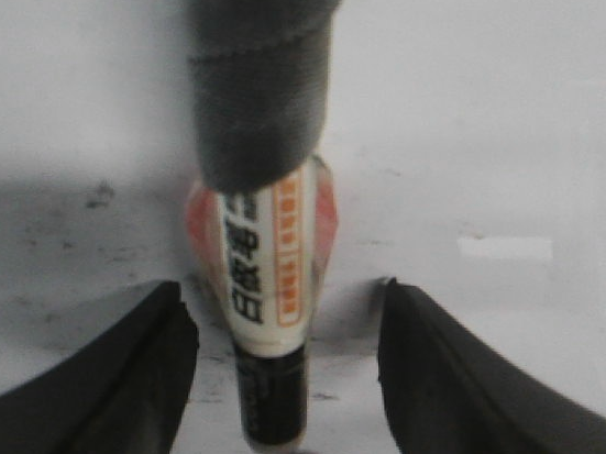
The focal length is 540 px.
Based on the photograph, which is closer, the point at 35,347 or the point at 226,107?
the point at 226,107

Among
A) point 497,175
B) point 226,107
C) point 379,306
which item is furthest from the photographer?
point 379,306

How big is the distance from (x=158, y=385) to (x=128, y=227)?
0.035m

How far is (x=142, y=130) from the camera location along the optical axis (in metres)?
0.103

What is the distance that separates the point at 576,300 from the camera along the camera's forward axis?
0.438 feet

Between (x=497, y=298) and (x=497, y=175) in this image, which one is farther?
(x=497, y=298)

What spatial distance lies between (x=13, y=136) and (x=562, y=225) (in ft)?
0.378

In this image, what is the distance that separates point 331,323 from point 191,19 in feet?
0.262

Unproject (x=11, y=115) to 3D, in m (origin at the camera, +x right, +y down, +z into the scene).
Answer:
(-0.056, -0.021, 0.101)

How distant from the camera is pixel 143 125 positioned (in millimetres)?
103

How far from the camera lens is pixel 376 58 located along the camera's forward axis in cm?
9.6

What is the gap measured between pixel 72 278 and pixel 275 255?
5.9cm

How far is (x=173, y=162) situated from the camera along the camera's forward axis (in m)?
0.107

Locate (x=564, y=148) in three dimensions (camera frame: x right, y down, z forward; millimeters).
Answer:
(52, -16, 108)

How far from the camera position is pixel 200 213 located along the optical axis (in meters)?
0.098

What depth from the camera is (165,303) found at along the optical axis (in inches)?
4.26

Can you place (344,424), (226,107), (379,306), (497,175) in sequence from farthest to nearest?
(344,424) > (379,306) > (497,175) > (226,107)

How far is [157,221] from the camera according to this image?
4.56 inches

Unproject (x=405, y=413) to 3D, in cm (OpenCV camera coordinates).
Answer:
(2.0, 3.6, 10.9)

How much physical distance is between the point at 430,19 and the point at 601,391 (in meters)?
0.119

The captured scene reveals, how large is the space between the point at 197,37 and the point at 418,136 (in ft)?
0.155

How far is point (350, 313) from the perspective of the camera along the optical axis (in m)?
0.134

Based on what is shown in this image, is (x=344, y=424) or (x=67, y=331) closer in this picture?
(x=67, y=331)
